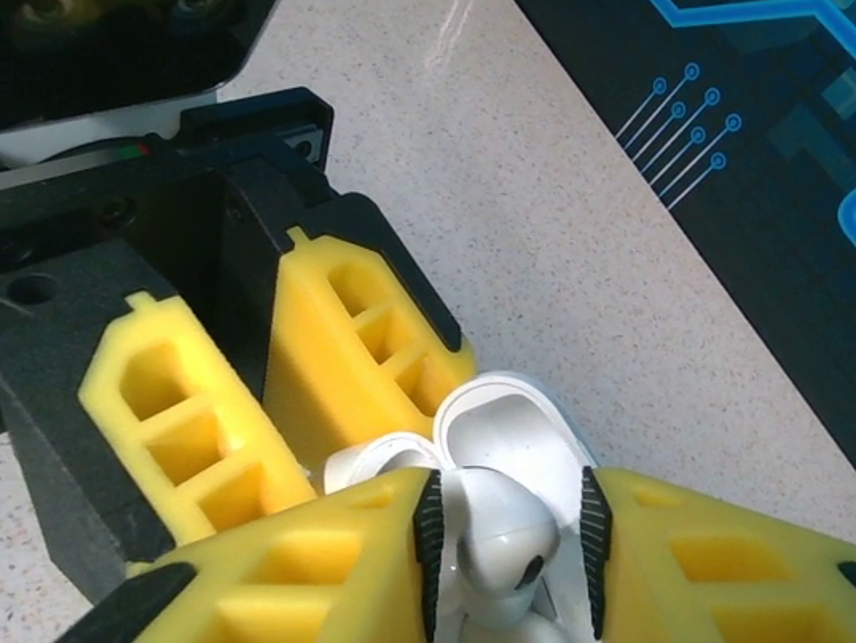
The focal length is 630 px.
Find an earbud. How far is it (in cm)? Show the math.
Location: (507, 543)
Edges: (456, 549), (558, 546)
Size in the image = √((558 - 456)² + (549 - 546)²) = 102 px
True size ≈ 1.5 cm
Depth = focal length · true size / size in the image = 630 · 1.5 / 102 = 9.3 cm
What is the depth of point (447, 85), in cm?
67.6
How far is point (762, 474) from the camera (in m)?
0.566
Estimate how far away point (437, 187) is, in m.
0.587
